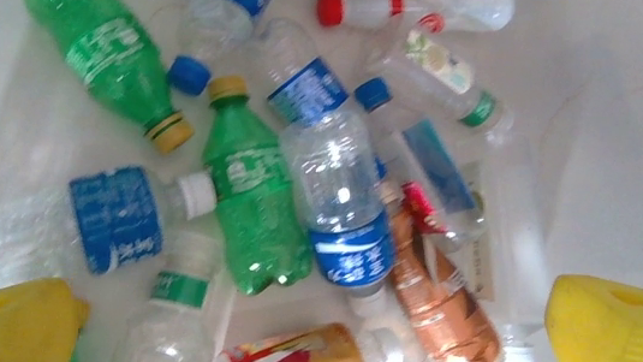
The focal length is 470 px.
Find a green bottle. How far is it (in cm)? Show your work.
Position in the image: (102, 41)
Endpoints: (77, 72), (141, 27)
Apparent span = sqrt((141 - 77)^2 + (72 - 27)^2) = 78 px
Physical span: about 5.3 cm
Distance from the camera = focal length * physical span / apparent span = 470 * 5.3 / 78 = 31.9 cm
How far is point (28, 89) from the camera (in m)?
0.345
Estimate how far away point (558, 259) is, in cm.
48.6
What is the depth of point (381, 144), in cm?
40.8
